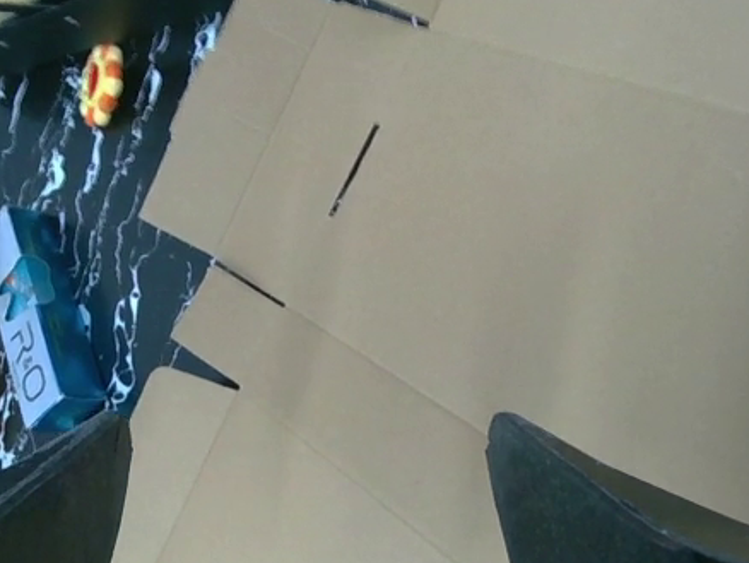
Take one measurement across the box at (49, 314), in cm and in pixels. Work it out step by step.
True size ≈ 6.0 cm
Edge pixels: (1, 328), (77, 307)
Size in the image = sqrt((77 - 1)^2 + (328 - 307)^2) = 79 px
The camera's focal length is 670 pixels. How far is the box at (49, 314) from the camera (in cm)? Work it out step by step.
Distance from the camera = focal length * true size / size in the image = 670 * 6.0 / 79 = 50.9 cm
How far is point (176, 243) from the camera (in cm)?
47.9
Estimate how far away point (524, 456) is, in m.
0.125
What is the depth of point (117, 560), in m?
0.468
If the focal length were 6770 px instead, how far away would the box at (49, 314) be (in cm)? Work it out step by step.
Distance from the camera = focal length * true size / size in the image = 6770 * 6.0 / 79 = 514.2 cm
